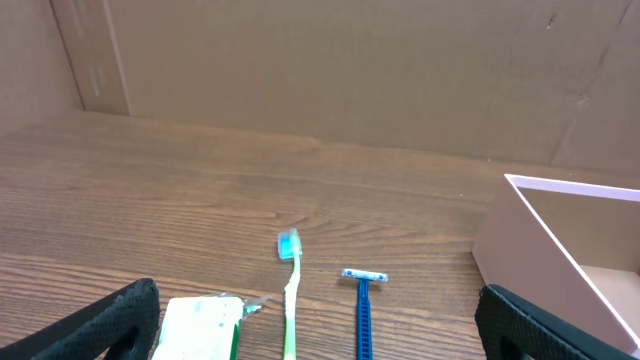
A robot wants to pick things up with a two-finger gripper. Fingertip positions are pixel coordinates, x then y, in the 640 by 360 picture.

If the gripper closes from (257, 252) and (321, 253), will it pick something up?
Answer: Yes

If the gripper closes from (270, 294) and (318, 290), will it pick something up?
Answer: No

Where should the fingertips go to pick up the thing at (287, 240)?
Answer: [[269, 256], [311, 253]]

